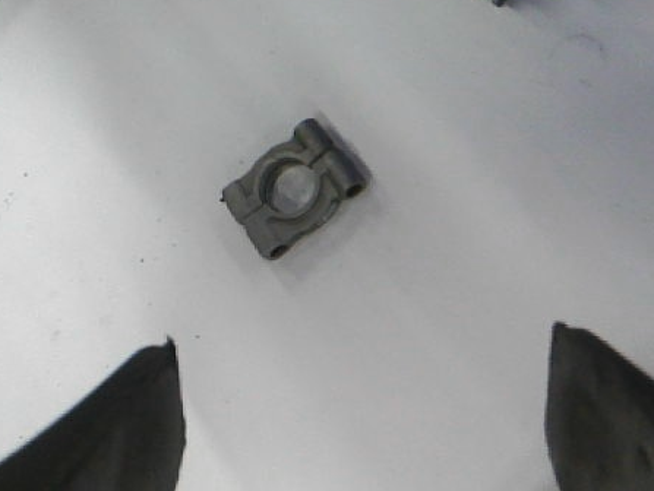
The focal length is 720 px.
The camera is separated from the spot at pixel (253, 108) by 32.4 cm.
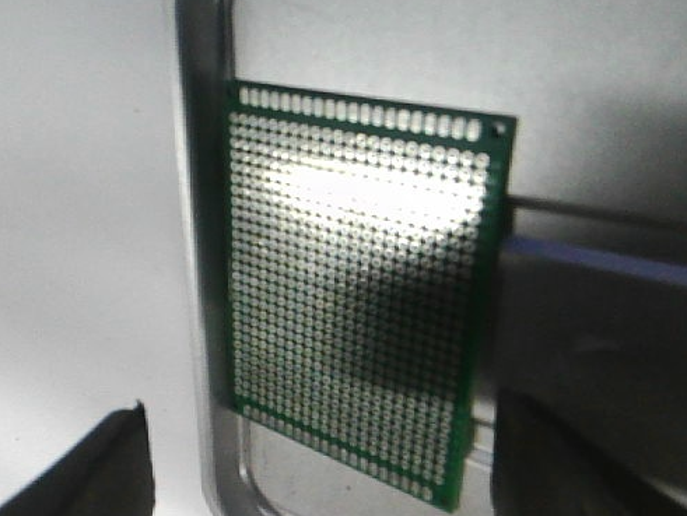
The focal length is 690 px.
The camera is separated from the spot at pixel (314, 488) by 16.3 cm.
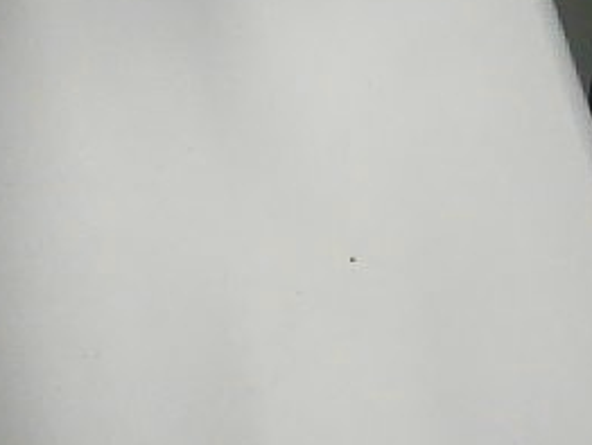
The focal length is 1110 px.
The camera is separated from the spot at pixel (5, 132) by 33.7 cm.
